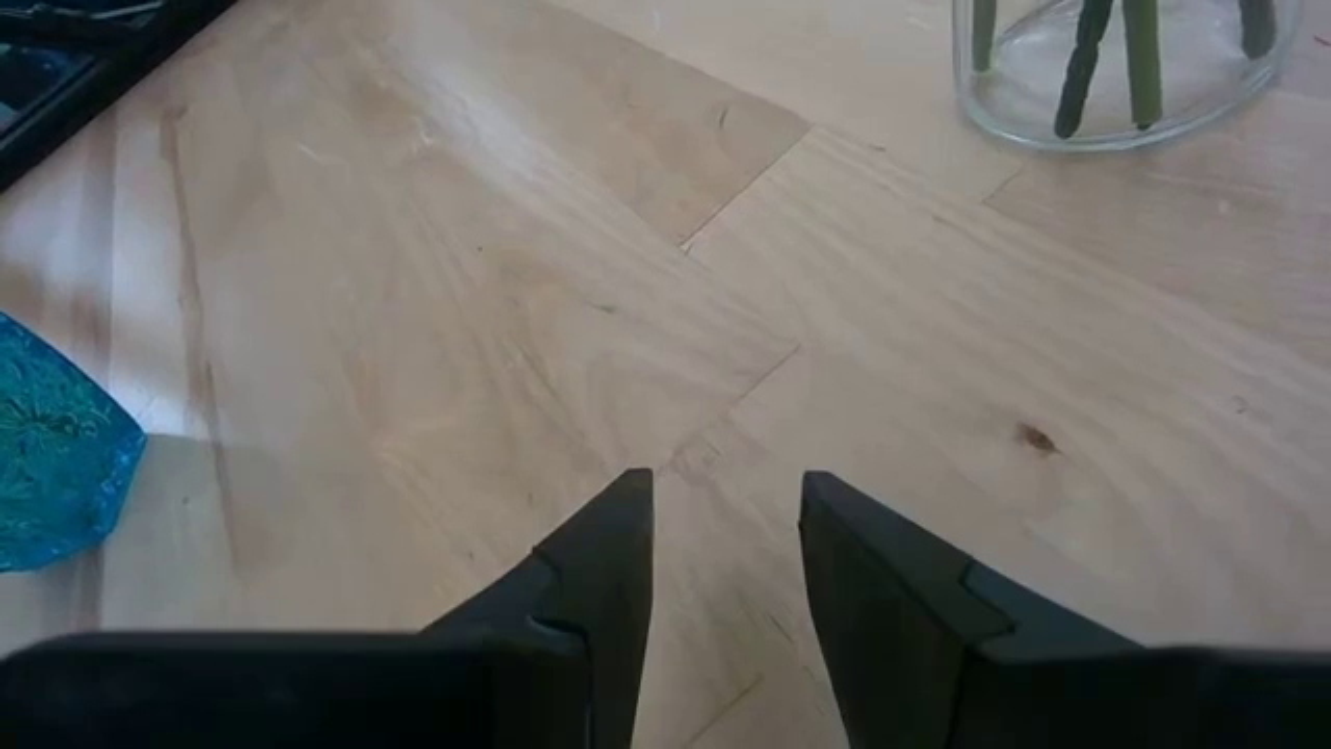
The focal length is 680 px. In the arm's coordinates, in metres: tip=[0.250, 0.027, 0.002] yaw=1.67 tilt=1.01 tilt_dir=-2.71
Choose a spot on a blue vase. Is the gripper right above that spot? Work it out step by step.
Blue vase: pixel (71, 437)
Where the gripper would land: (765, 526)
Error right in the image ≈ -0.203 m
Error up in the image ≈ 0.050 m
Image right, in the arm's axes = (cos(yaw), sin(yaw)) = (cos(1.67), sin(1.67)) = (-0.099, 0.995)
Image up, in the arm's axes = (-sin(yaw), cos(yaw)) = (-0.995, -0.099)
Move = error right · image right + error up · image up = -0.203 · (-0.099, 0.995) + 0.050 · (-0.995, -0.099) = (-0.030, -0.207) m
Goal = tip + move = (0.250, 0.027) + (-0.030, -0.207) = (0.220, -0.180) m
Length of the move = √((-0.030)² + (-0.207)²) = 0.209 m
Lined up (within 0.02 m)? 0.209 ≥ 0.02, so no
